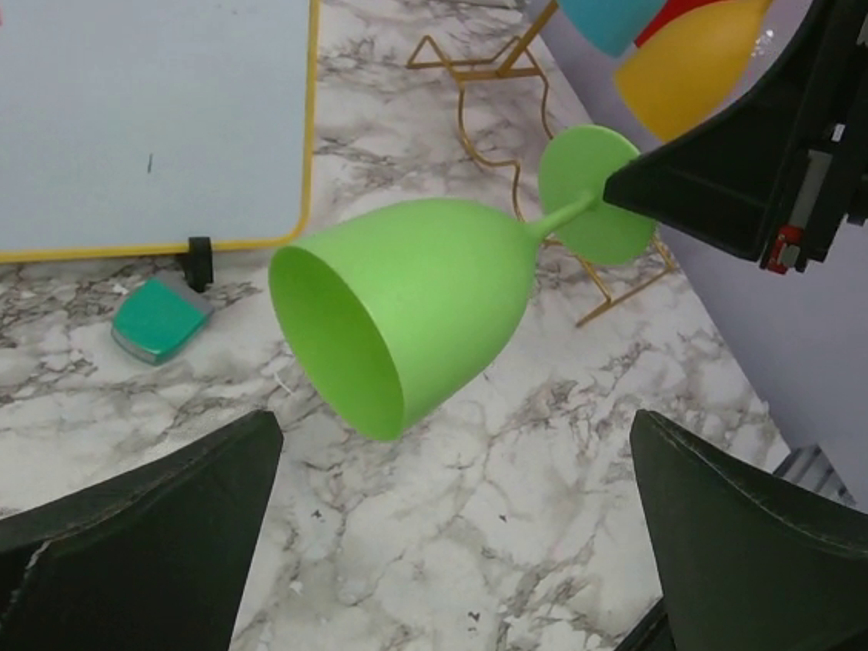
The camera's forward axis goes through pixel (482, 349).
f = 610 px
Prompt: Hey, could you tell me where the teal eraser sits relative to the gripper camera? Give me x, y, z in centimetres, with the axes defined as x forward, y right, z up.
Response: (37.7, -20.2, 2.2)

